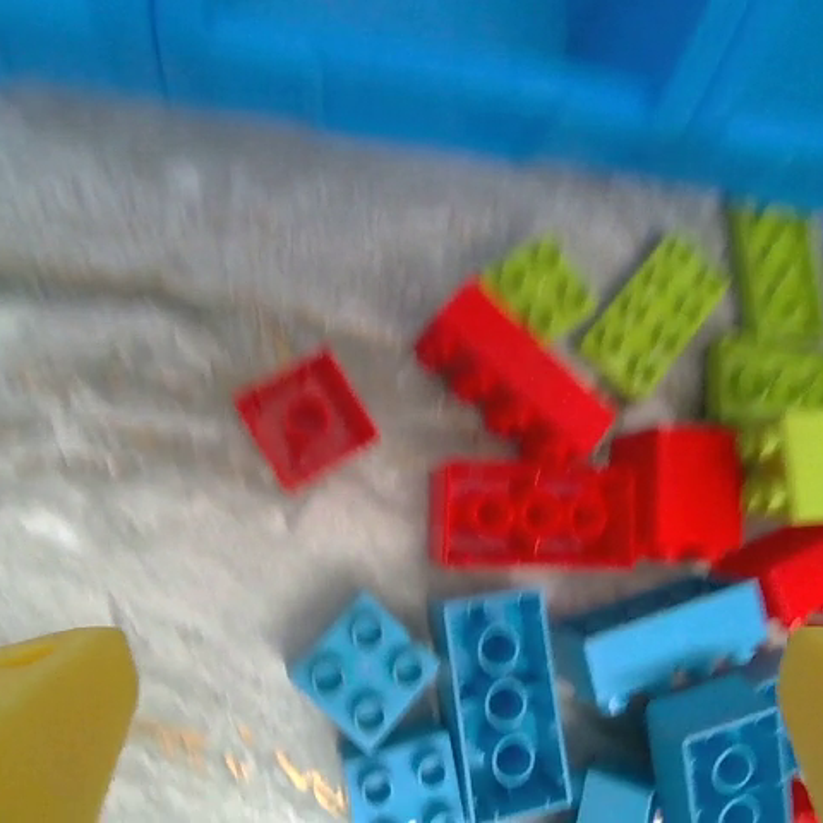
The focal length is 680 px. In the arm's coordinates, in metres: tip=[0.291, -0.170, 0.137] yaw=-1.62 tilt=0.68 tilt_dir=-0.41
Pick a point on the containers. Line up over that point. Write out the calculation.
Containers: at (575, 103)
Going straight down, the gripper lands at: (352, 599)
Gap right in the image ≈ 0.056 m
Gap up in the image ≈ 0.143 m
Image right, in the arm's axes = (cos(yaw), sin(yaw)) = (cos(-1.62), sin(-1.62)) = (-0.049, -0.999)
Image up, in the arm's axes = (-sin(yaw), cos(yaw)) = (0.999, -0.049)
Move = gap right × image right + gap up × image up = 0.056 × (-0.049, -0.999) + 0.143 × (0.999, -0.049) = (0.140, -0.063) m
Goal = tip + move = (0.291, -0.170) + (0.140, -0.063) = (0.431, -0.233) m
Distance to move = √(0.140² + (-0.063)²) = 0.154 m
Lined up already (within 0.02 m)? 0.154 ≥ 0.02, so no
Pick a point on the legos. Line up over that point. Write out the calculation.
Legos: at (532, 515)
Going straight down, the gripper lands at: (352, 599)
Gap right in the image ≈ 0.057 m
Gap up in the image ≈ 0.025 m
Image right, in the arm's axes = (cos(yaw), sin(yaw)) = (cos(-1.62), sin(-1.62)) = (-0.049, -0.999)
Image up, in the arm's axes = (-sin(yaw), cos(yaw)) = (0.999, -0.049)
Move = gap right × image right + gap up × image up = 0.057 × (-0.049, -0.999) + 0.025 × (0.999, -0.049) = (0.022, -0.058) m
Goal = tip + move = (0.291, -0.170) + (0.022, -0.058) = (0.313, -0.228) m
Distance to move = √(0.022² + (-0.058)²) = 0.062 m
Lined up already (within 0.02 m)? 0.062 ≥ 0.02, so no
